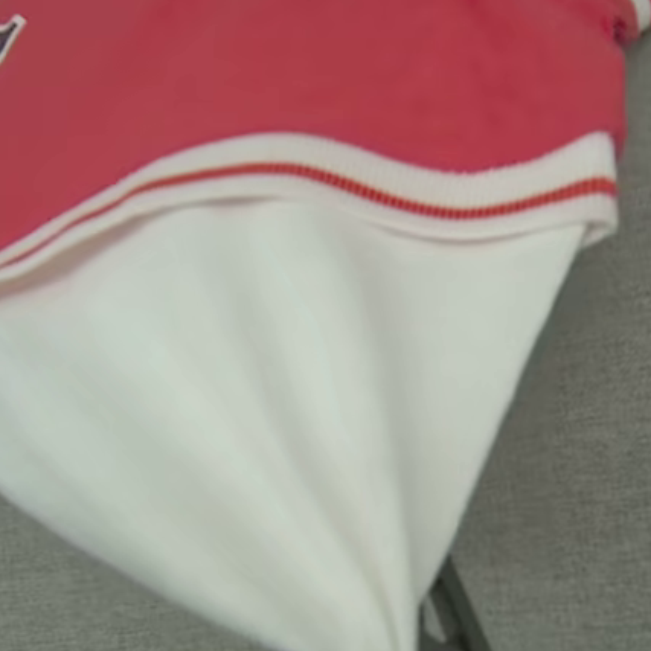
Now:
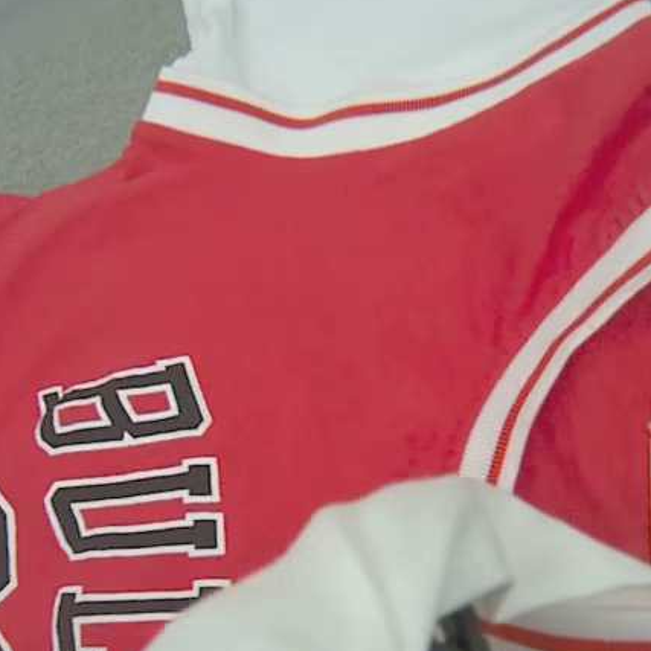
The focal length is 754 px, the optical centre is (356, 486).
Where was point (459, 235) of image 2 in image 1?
out of view
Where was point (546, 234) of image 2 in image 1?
out of view
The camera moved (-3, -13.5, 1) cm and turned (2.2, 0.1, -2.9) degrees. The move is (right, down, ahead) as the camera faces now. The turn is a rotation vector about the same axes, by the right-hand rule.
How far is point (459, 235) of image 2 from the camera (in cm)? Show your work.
Same point in image 1: out of view, so can't triangulate
Estimated depth: about 19.7 cm
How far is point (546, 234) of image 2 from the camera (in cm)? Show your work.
Same point in image 1: out of view, so can't triangulate
Estimated depth: about 18.4 cm
